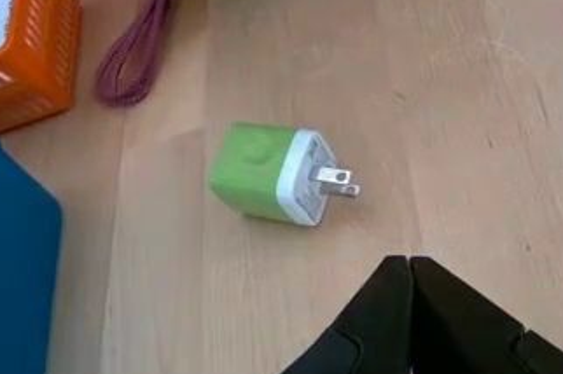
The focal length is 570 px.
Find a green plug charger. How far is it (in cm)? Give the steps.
Position in the image: (275, 175)
Opposite edges: (212, 161), (358, 187)
Apparent size = sqrt((358 - 212)^2 + (187 - 161)^2) = 148 px
True size: about 5.9 cm
Distance = focal length * true size / apparent size = 570 * 5.9 / 148 = 22.7 cm
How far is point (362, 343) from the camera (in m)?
0.070
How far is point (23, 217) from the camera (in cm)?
24.6
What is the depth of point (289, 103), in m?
0.269
